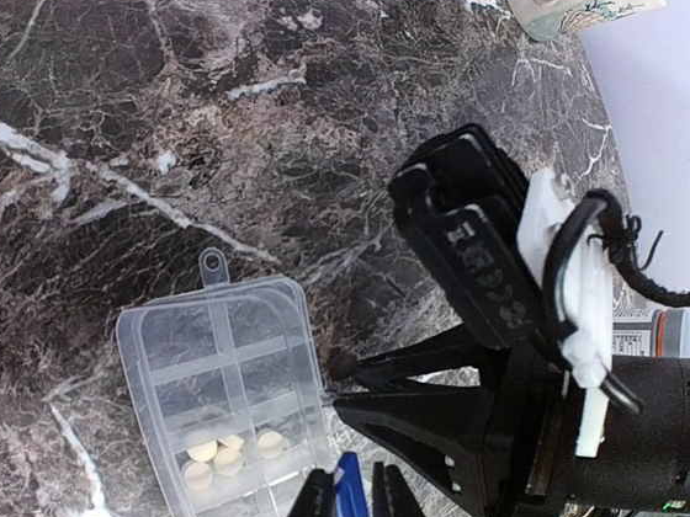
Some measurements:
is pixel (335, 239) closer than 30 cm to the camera Yes.
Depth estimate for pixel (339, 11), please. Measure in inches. Roughly 8.1 in from the viewpoint.
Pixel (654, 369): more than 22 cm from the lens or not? No.
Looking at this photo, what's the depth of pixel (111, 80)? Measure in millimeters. That's 137 mm.
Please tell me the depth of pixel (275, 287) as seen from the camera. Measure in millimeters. Roughly 166 mm.
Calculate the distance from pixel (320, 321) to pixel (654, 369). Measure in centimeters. I'd say 13.7 cm.
